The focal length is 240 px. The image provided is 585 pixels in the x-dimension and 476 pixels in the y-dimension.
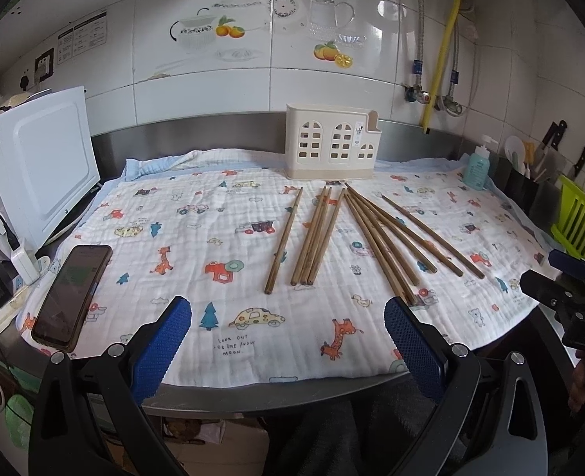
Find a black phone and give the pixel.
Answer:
[73, 290]

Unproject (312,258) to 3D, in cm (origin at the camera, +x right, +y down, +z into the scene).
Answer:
(2.3, 2.4, 27.9)

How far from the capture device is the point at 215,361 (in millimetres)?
175

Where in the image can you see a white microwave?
(37, 169)

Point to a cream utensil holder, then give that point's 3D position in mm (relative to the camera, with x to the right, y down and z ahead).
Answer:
[331, 145], at (74, -174, 427)

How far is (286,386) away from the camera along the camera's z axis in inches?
6.54

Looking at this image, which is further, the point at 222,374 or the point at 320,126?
the point at 320,126

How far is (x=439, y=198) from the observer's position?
0.448m

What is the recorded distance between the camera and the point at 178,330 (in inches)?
3.68

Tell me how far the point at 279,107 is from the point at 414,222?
0.393 m

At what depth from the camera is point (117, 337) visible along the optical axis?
0.564 ft

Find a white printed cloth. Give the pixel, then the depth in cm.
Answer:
(191,252), 27.9 cm

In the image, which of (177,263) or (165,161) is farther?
(165,161)

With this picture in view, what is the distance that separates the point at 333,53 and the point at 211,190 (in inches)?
16.93

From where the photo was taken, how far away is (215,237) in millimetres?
307

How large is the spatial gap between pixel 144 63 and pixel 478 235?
784 millimetres

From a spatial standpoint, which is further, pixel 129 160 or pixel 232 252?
pixel 129 160

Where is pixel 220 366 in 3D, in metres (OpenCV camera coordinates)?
(-0.058, 0.106, 0.172)

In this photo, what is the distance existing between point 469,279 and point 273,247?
271mm

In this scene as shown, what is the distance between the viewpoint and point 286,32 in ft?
1.298

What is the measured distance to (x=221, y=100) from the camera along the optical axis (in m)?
0.471
